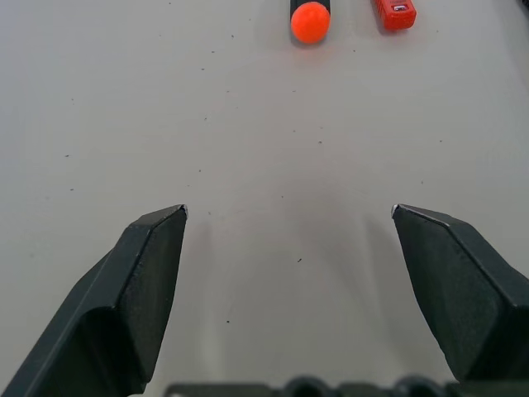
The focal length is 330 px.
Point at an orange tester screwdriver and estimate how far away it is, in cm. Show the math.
Position in the image: (397, 12)
Opposite edges: (380, 15), (416, 15)
Span in pixels = 416 - 380 = 36 px
Actual span ≈ 1.9 cm
Distance from the camera = focal length * actual span / span in pixels = 330 * 1.9 / 36 = 17.4 cm
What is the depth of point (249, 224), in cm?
14.0
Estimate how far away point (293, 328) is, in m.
0.119
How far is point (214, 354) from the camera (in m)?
0.118
